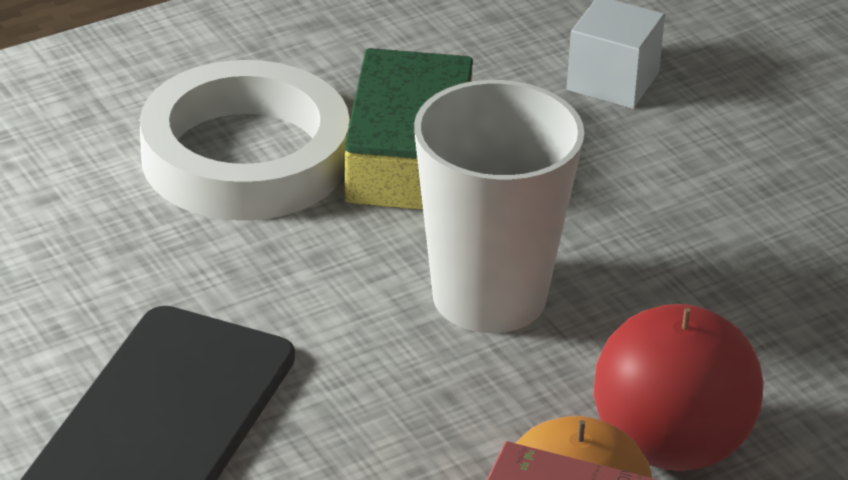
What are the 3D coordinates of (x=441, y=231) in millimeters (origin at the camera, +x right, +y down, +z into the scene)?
(8, -4, 1190)

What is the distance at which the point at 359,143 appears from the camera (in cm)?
127.3

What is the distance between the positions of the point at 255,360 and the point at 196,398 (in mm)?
37

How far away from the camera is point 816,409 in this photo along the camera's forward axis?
3.892ft

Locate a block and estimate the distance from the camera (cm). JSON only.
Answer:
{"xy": [615, 52], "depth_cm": 135.2}

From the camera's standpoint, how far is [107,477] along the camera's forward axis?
112.6 cm

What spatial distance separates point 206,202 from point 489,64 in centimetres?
19.9

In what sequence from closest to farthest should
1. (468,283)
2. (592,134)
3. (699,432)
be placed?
1. (699,432)
2. (468,283)
3. (592,134)

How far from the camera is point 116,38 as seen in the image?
4.616 ft

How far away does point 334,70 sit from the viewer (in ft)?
4.56

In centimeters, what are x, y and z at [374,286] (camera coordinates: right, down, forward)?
(-2.4, 2.2, 124.7)

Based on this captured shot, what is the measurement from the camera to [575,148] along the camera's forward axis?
1171mm

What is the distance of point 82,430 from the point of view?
1.15m

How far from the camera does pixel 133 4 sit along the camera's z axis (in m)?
2.82

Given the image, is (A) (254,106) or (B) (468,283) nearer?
(B) (468,283)

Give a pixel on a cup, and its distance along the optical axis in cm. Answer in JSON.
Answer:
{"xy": [495, 215], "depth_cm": 116.7}

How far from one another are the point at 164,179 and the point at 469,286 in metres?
0.18

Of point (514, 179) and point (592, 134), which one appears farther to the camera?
point (592, 134)

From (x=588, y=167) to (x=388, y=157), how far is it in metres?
0.11
